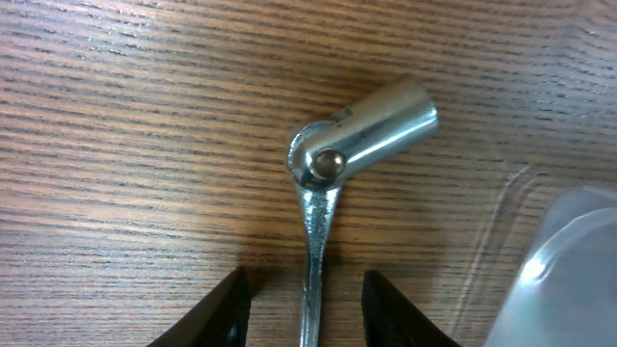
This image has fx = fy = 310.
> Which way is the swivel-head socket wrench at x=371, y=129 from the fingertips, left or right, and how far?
right by 1.5 centimeters
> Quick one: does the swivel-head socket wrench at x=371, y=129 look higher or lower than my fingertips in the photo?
higher
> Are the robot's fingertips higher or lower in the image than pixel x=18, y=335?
higher
